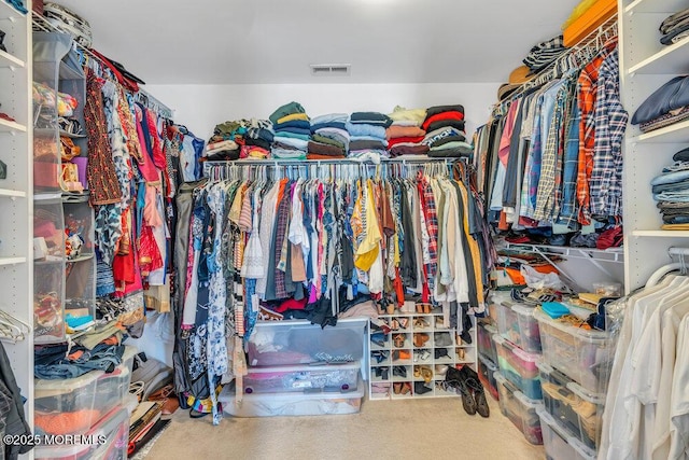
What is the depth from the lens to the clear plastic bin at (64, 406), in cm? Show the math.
Edge pixels: (34, 414), (100, 414)
Physical size across the view ≈ 27.6 cm
Apparent size = 100 − 34 = 66 px
Focal length ≈ 290 px
Depth = focal length × physical size ÷ apparent size = 290 × 27.6 ÷ 66 = 121.3 cm
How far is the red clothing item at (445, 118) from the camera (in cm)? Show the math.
Edge pixels: (422, 126), (463, 114)
Physical size across the view ≈ 31.5 cm
Apparent size = √((463 − 422)² + (126 − 114)²) = 43 px
Depth = focal length × physical size ÷ apparent size = 290 × 31.5 ÷ 43 = 212.4 cm
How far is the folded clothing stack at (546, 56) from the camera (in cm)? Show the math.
Edge pixels: (523, 63), (562, 36)
Physical size across the view ≈ 28.1 cm
Apparent size = √((562 − 523)² + (63 − 36)²) = 47 px
Depth = focal length × physical size ÷ apparent size = 290 × 28.1 ÷ 47 = 173.4 cm
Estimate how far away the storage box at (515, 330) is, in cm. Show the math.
Edge pixels: (521, 303), (521, 348)
Physical size across the view ≈ 26.9 cm
Apparent size = 348 − 303 = 45 px
Depth = focal length × physical size ÷ apparent size = 290 × 26.9 ÷ 45 = 173.4 cm
